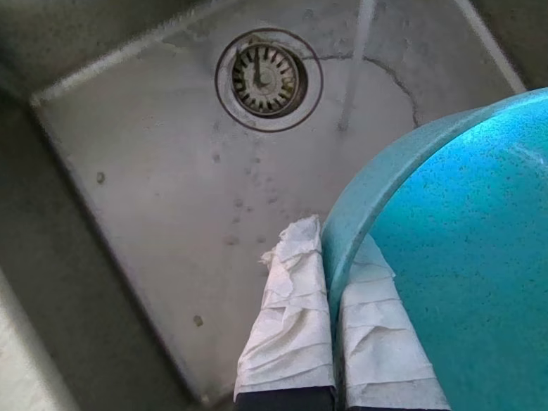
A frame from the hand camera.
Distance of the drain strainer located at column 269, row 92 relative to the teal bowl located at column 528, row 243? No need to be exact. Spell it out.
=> Thirty-seven centimetres
